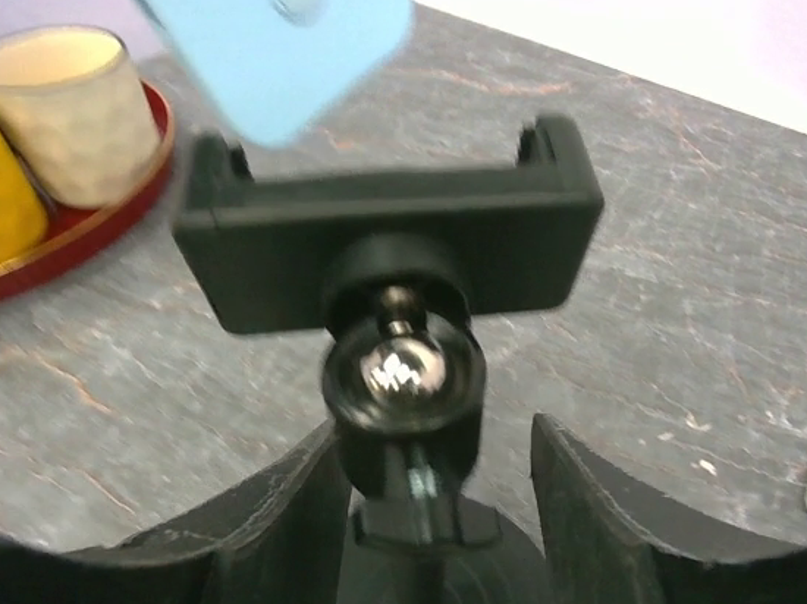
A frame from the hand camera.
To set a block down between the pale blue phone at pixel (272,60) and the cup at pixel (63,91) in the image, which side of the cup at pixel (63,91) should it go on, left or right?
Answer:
right
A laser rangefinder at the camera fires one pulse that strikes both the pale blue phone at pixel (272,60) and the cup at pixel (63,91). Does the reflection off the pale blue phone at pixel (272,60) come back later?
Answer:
no
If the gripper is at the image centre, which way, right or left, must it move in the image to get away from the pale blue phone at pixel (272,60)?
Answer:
right
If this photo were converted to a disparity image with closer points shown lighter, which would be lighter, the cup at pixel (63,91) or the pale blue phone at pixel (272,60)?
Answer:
the pale blue phone
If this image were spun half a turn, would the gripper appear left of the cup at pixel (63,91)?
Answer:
yes
